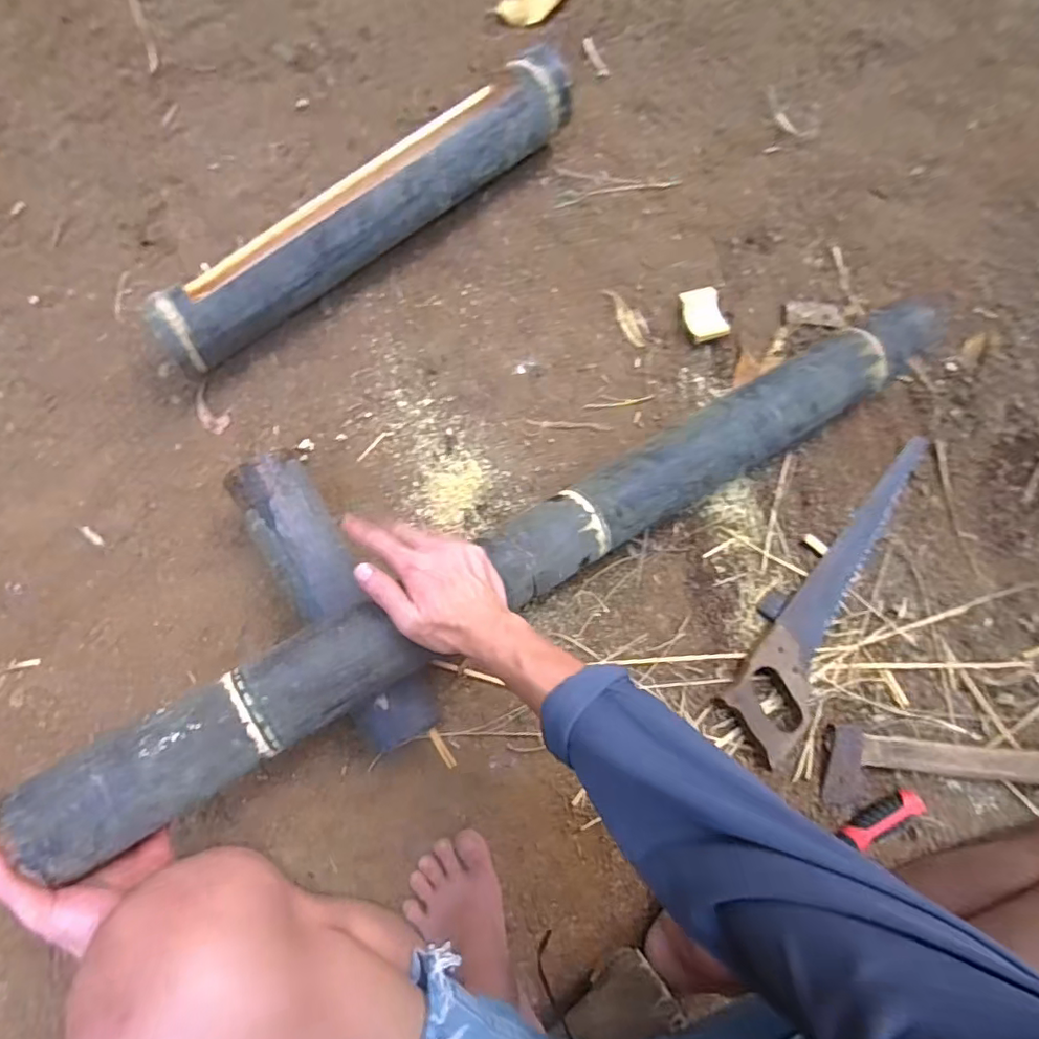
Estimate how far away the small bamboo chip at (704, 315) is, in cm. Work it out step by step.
Edge pixels: (695, 289), (711, 342)
Physical size ≈ 6.4 cm
Size in pixels = √((711 − 695)² + (342 − 289)²) = 55 px
Focal length ≈ 600 px
Distance = focal length × physical size ÷ size in pixels = 600 × 6.4 ÷ 55 = 69.8 cm
